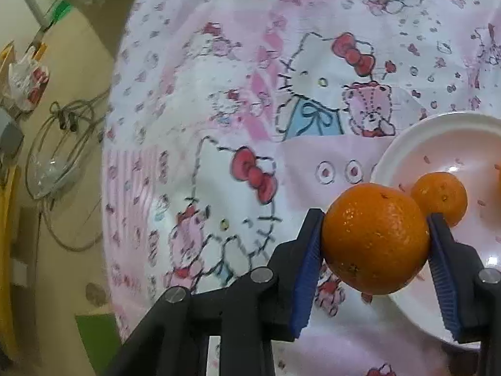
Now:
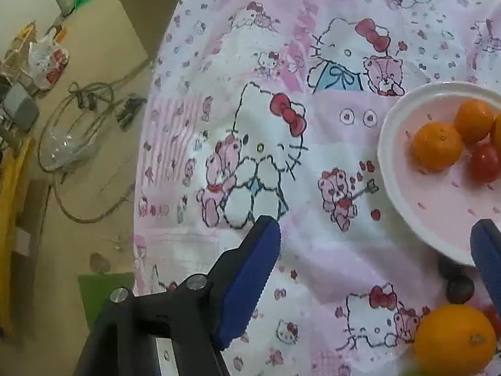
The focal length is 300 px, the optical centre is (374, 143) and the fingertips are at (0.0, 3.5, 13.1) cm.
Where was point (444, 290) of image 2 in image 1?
[446, 364]
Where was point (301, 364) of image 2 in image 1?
out of view
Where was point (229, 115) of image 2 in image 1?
[187, 179]
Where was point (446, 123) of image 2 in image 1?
[447, 174]
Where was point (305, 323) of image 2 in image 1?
out of view
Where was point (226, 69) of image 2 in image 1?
[180, 115]
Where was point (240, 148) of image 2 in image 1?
[203, 223]
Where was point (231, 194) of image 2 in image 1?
[199, 282]
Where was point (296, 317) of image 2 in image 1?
out of view
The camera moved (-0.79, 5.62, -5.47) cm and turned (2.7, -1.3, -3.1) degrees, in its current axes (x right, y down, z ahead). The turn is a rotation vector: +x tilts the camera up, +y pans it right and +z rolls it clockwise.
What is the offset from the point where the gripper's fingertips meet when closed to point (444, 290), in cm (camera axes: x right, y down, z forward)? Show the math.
In image 1: (446, 364)
Lens distortion: too large to triangulate
Estimated depth ≈ 22.2 cm
Right of the camera ≈ 5.8 cm
Down from the camera ≈ 12.1 cm
Offset = (right, down, depth) - fingertips = (5.8, 12.1, 22.2) - (0.0, 3.5, 13.1) = (5.8, 8.6, 9.1) cm
Between the fingers? no
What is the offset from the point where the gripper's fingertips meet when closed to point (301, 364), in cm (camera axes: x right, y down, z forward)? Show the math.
In image 1: out of view, so can't triangulate
Estimated depth ≈ 16.7 cm
Right of the camera ≈ -5.2 cm
Down from the camera ≈ 15.8 cm
Offset = (right, down, depth) - fingertips = (-5.2, 15.8, 16.7) - (0.0, 3.5, 13.1) = (-5.2, 12.3, 3.6) cm
Between the fingers? no
